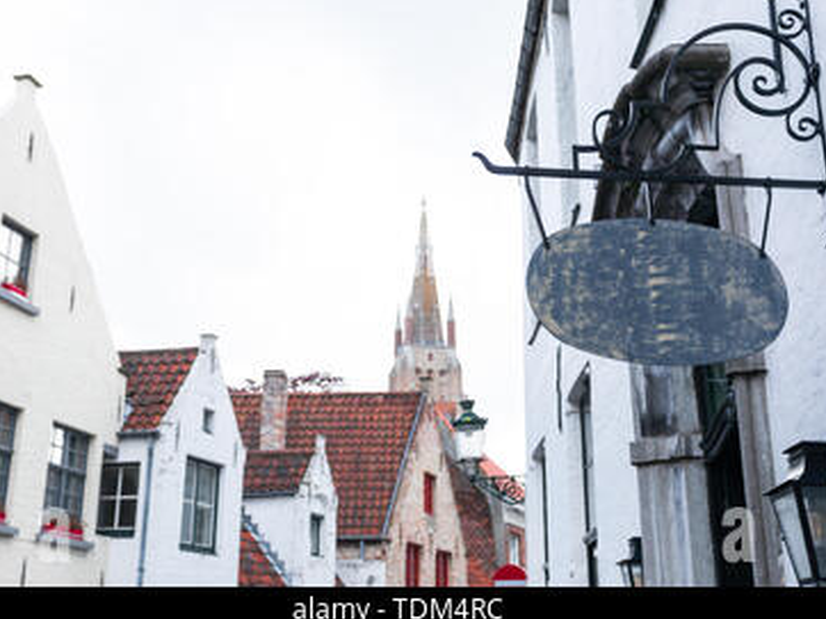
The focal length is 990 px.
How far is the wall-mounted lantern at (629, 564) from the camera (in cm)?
570.3
